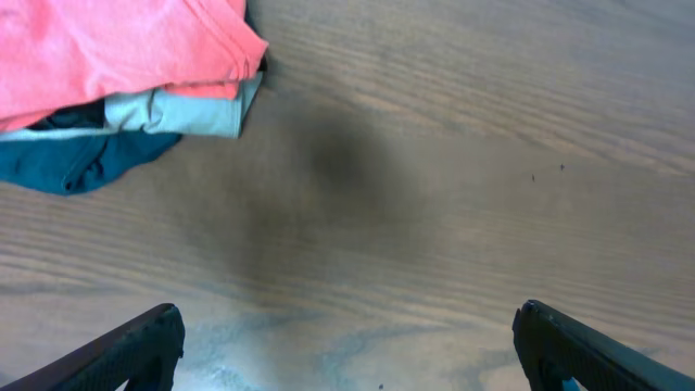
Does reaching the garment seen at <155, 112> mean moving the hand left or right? Left, I think.
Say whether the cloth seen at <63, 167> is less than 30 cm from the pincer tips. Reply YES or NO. YES
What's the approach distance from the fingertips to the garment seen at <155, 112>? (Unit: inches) About 7.1 in.
